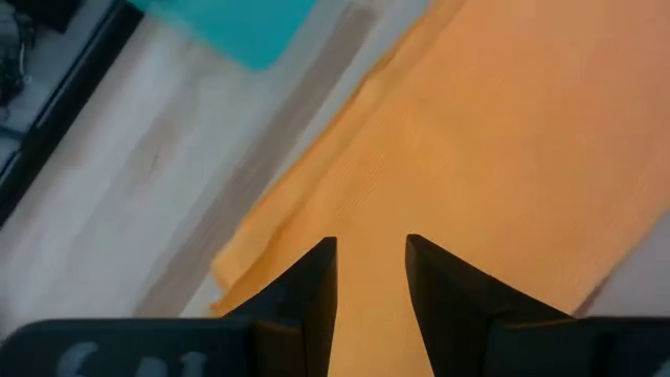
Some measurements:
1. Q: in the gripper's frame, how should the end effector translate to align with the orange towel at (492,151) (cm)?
Needs 7.1cm right and 1.5cm up to point at the orange towel.
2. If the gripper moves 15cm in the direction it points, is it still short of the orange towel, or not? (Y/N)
N
